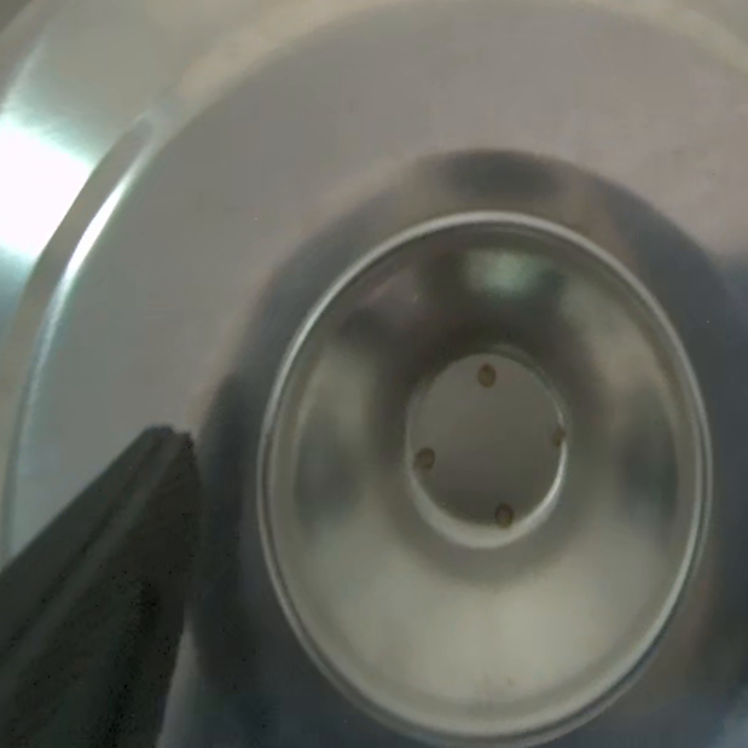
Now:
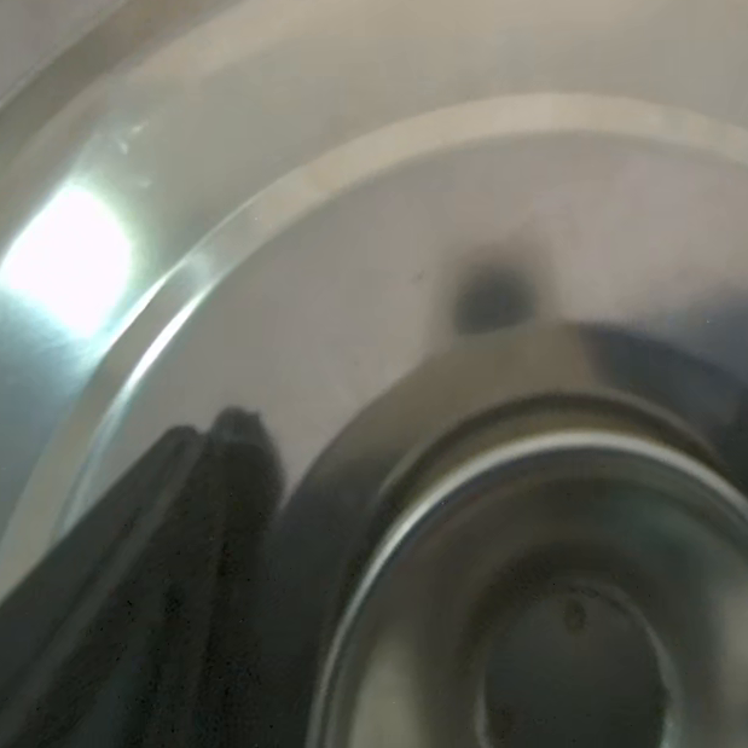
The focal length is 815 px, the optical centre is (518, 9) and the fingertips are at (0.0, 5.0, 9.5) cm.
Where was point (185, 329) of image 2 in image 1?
[143, 177]
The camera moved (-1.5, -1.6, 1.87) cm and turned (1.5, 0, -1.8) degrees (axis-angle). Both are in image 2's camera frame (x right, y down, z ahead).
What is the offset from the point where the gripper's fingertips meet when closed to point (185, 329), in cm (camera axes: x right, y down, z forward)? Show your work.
Same point in image 1: (143, 177)
Lens distortion: small
With the camera's turn undone = (143, 177) rotated by (-1.5, 0, 1.8) degrees = (135, 187)
Disparity in y = 187 - 329 = -142 px
Pixels from centre = 187 - 9 = 178 px
Depth = (focal length * move down - pixels from centre * move ahead) / disparity = (815 * (-1.6) - 178 * 1.87) / (-142) = (-1304 - 332.86) / (-142) = -1636.86 / (-142) = 11.5 cm
Right of the camera ~ -4.7 cm
Down from the camera ~ 4.2 cm
Offset = (right, down, depth) - fingertips = (-4.7, 4.2, 11.5) - (0.0, 5.0, 9.5) = (-4.7, -0.8, 2.0) cm
Between the fingers? no
